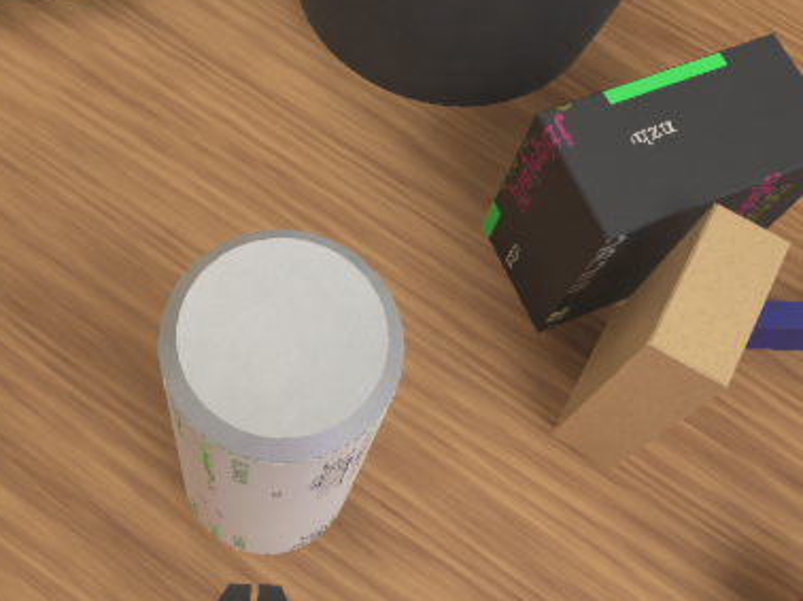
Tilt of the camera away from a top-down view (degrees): 23°
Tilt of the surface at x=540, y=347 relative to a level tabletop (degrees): 0°
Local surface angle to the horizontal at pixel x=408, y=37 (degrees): 85°
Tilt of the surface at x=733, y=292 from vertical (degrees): 90°
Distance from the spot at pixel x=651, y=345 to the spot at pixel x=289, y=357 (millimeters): 105 mm
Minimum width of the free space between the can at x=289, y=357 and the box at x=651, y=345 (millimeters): 70 mm
